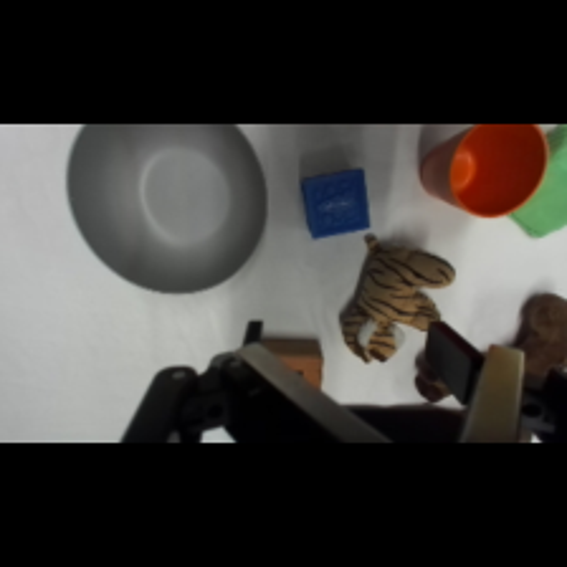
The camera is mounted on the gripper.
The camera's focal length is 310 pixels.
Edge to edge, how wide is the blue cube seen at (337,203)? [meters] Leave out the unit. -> 0.055
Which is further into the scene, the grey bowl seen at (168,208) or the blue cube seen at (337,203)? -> grey bowl
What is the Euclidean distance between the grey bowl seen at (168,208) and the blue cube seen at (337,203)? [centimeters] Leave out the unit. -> 18.4
